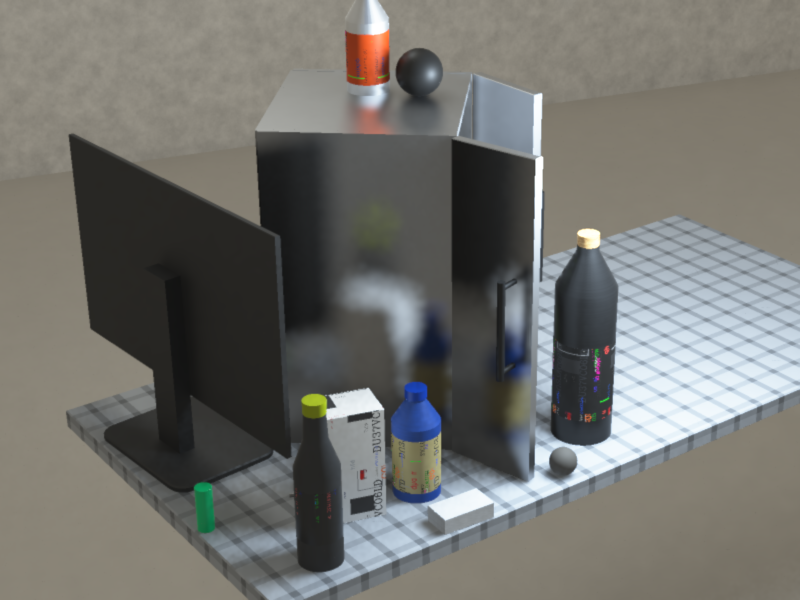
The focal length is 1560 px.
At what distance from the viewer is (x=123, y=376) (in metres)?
3.997

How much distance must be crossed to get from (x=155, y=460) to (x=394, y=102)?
60.2 cm

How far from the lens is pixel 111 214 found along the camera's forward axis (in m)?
2.211

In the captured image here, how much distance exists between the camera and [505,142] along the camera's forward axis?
2246 mm

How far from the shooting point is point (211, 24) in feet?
17.480

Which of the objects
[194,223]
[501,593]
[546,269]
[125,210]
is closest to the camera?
[194,223]

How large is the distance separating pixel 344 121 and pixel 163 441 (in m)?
0.538

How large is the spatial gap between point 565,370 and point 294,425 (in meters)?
0.395

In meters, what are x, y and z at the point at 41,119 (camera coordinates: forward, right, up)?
(5.248, -1.209, 0.608)

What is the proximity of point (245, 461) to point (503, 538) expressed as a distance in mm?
1242

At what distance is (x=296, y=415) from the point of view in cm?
222.6

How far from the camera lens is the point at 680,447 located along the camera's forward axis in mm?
2247

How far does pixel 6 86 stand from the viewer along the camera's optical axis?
516.1 centimetres

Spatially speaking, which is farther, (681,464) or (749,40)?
(749,40)

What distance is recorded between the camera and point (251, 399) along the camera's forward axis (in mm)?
2052

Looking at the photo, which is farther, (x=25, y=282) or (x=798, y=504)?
(x=25, y=282)

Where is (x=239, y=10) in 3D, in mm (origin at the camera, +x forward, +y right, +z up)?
(5344, -551, 994)
